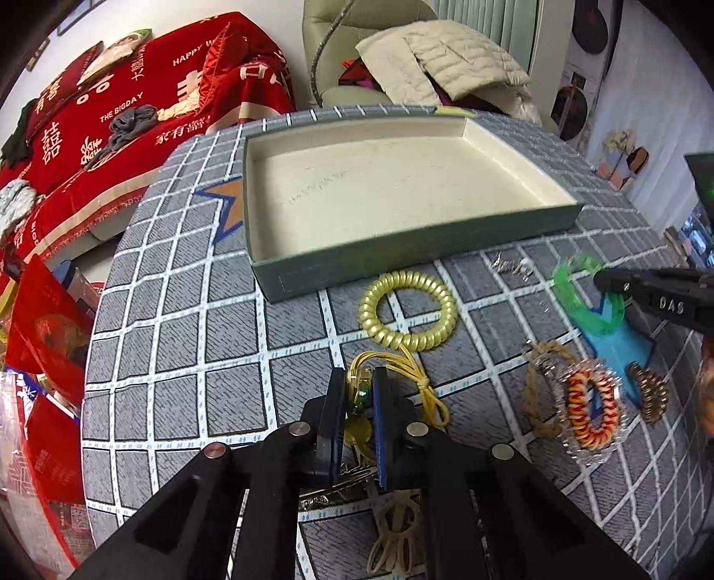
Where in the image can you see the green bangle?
[580,304]

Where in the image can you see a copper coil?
(652, 393)

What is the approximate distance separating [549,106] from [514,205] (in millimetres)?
1521

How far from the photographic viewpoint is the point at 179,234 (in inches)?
7.80

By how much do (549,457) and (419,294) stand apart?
0.411ft

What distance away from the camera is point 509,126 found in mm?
390

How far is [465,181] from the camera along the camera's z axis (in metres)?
0.239

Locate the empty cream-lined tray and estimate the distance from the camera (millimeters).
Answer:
(393,188), 224 millimeters

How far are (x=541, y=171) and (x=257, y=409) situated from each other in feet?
1.080

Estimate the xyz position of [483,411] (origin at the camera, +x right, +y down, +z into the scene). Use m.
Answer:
(0.063, 0.054, 0.124)

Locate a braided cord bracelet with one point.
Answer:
(542,384)

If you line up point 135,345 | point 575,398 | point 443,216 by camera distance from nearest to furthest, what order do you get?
1. point 575,398
2. point 135,345
3. point 443,216

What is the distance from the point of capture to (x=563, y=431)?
10.6cm

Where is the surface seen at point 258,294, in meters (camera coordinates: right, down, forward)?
(-0.064, -0.007, 0.164)

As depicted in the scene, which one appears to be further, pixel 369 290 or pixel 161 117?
pixel 161 117

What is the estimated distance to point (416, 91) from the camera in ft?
1.779

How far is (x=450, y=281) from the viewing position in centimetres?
17.0

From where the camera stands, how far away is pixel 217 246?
0.188m

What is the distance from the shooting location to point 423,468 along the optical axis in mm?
61

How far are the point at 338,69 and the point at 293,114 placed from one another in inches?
29.21

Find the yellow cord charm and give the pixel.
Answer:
(363, 393)

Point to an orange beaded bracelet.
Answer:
[589,411]

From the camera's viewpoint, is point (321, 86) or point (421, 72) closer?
point (421, 72)
